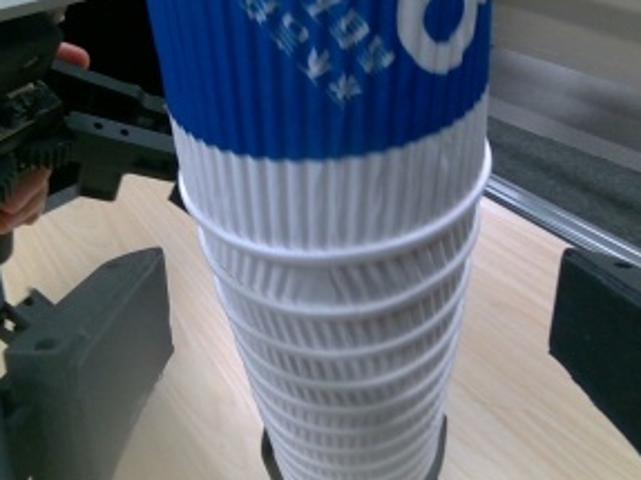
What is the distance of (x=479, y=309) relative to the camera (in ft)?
1.43

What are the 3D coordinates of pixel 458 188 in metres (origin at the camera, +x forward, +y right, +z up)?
(0.104, 0.030, 0.011)

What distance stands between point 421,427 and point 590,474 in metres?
0.25

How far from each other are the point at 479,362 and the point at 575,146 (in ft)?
4.94

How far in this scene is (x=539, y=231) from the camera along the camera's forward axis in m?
0.49

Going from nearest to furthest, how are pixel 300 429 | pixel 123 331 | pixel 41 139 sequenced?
pixel 123 331 → pixel 300 429 → pixel 41 139

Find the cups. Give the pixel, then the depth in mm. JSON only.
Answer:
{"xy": [347, 286], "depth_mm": 107}

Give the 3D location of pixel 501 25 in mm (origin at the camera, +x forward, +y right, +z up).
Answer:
(1620, 603, 716)

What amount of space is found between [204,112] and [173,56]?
0.01 meters

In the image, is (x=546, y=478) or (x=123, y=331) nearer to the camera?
(x=123, y=331)

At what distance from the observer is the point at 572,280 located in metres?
0.09

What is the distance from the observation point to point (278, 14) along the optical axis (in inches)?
2.93

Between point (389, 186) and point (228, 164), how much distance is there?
0.104ft

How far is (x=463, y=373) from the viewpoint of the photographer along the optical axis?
392 mm

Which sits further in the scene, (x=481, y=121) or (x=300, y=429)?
(x=300, y=429)

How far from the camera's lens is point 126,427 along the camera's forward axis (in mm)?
72

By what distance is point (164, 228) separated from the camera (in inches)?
21.40

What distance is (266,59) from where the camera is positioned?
0.08 metres
